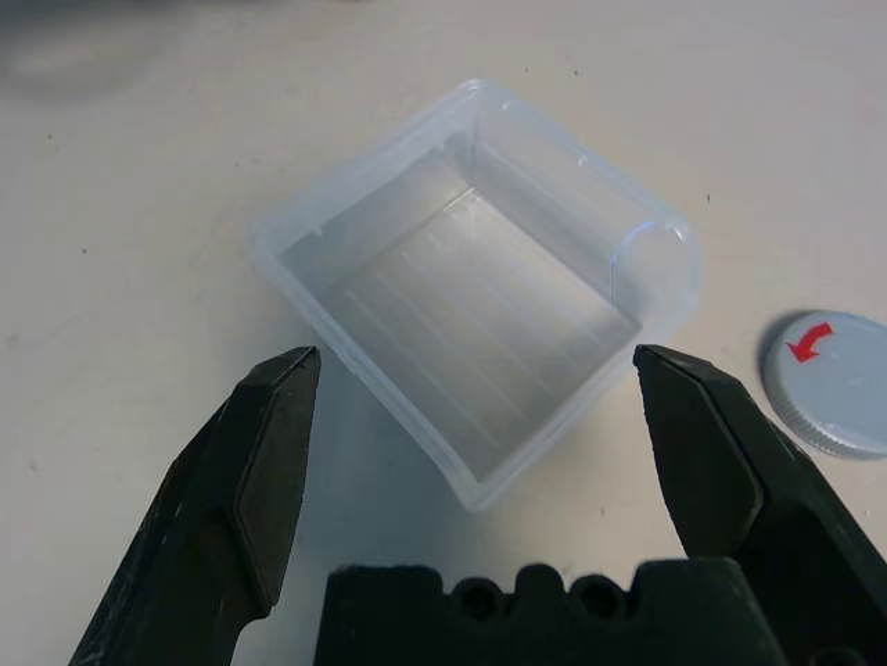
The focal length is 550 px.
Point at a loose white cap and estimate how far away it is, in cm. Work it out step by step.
Position in the image: (830, 383)
Edge pixels: (822, 310), (822, 450)
Size in the image = 450 - 310 = 140 px
Physical size ≈ 4.8 cm
Depth = focal length · physical size / size in the image = 550 · 4.8 / 140 = 18.9 cm
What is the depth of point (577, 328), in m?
0.202
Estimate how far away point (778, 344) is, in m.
0.181
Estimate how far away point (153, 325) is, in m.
0.213
